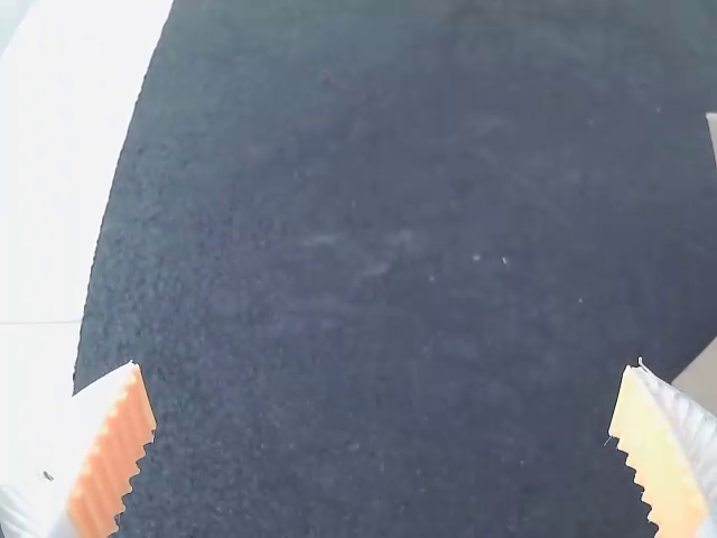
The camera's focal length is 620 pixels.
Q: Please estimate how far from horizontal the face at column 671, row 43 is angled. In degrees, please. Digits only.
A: 0
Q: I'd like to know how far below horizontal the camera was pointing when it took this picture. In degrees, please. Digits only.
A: 59
